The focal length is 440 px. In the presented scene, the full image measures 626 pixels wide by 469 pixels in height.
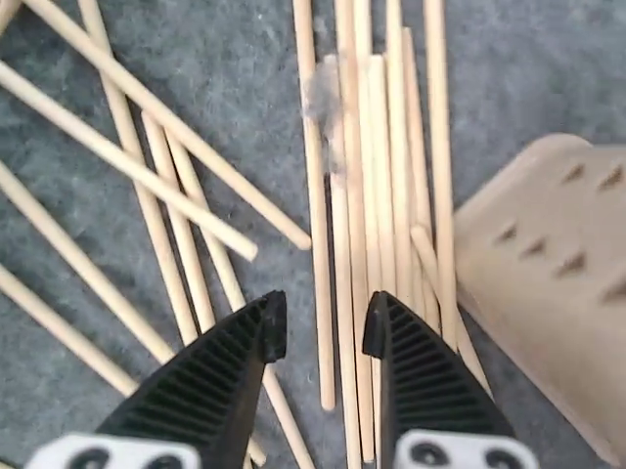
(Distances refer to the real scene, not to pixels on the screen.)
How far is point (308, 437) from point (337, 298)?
0.202 ft

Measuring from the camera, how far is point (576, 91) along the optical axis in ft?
0.53

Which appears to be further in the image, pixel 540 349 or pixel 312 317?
pixel 312 317

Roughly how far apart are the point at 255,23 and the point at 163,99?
0.04 m

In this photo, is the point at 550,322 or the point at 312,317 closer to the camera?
the point at 550,322

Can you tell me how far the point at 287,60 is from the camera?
14.9cm

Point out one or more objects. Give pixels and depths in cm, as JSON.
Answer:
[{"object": "beige perforated plastic basket", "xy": [558, 253], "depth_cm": 11.2}]

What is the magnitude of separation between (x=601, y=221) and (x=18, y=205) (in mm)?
177

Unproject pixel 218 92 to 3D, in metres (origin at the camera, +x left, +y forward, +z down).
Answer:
(0.035, 0.150, -0.048)

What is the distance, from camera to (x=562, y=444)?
192mm

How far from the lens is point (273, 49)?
5.83 inches

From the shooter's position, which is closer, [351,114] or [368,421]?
[351,114]

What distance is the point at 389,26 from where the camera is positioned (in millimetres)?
148

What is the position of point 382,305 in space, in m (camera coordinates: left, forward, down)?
(-0.017, 0.125, 0.020)

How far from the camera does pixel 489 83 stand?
15.7cm

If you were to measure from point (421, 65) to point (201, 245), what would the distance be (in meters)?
0.10

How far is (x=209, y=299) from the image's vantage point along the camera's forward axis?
0.541ft

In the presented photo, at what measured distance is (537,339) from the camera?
0.349ft
